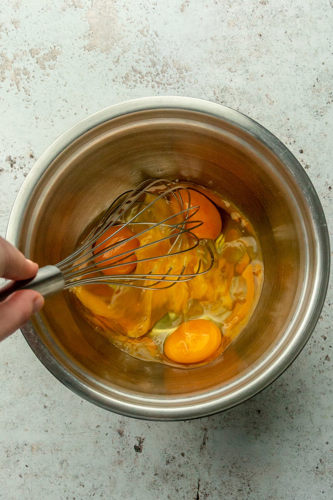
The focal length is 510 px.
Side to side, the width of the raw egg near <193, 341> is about 1.1 inches.
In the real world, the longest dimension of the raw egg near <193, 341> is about 1.6 inches.
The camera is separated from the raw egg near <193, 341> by 13.5 inches.
